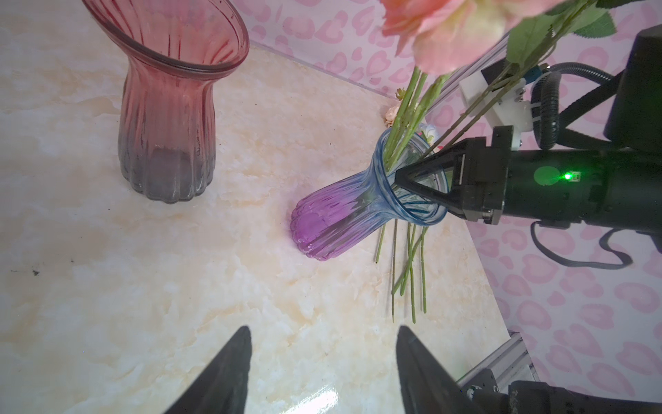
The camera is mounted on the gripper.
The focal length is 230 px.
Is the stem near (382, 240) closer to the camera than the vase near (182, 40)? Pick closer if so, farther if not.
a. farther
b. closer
a
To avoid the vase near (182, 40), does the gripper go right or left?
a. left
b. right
b
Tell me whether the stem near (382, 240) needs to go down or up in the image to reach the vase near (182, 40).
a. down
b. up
b
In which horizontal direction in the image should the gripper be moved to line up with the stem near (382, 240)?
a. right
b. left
a
